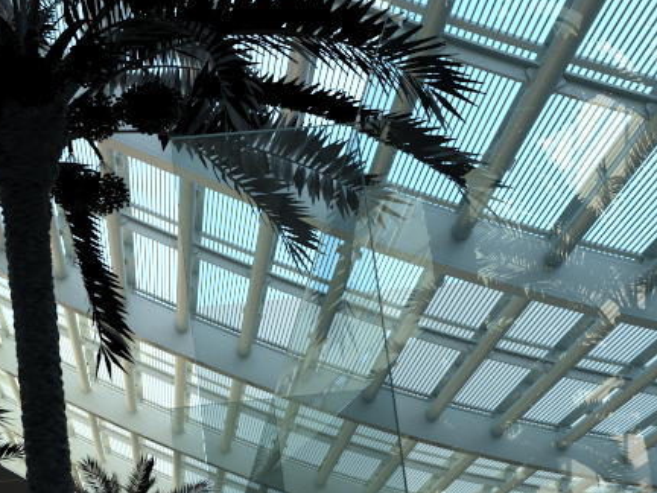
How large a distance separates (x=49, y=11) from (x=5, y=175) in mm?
1479

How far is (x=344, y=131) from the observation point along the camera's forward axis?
147 inches

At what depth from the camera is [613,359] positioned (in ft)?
6.28

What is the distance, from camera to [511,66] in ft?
7.62

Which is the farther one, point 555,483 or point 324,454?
point 324,454

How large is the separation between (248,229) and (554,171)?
1.57 m

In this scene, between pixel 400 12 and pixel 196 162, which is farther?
pixel 196 162

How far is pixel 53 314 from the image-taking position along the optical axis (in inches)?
276

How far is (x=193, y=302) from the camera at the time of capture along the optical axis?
138 inches

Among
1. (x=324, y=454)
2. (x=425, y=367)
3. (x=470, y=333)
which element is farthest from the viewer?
(x=324, y=454)

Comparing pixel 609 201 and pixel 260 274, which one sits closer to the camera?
pixel 609 201

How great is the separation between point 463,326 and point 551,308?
0.57m

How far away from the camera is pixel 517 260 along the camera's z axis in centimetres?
234

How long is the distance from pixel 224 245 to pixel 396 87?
0.67 meters

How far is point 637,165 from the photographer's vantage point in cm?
181

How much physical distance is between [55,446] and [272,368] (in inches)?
138

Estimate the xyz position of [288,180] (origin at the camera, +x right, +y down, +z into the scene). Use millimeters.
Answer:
(-111, -172, 3666)

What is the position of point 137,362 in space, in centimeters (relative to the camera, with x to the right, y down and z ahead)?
(-319, 192, 2211)

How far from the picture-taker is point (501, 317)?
2457 mm

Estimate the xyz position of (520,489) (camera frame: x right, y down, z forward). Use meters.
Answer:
(0.35, 0.43, 2.39)

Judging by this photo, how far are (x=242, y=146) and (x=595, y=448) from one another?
1888 mm

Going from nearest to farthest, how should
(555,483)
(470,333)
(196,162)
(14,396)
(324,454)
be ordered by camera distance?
(555,483) < (470,333) < (324,454) < (196,162) < (14,396)

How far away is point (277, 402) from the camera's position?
3.43m
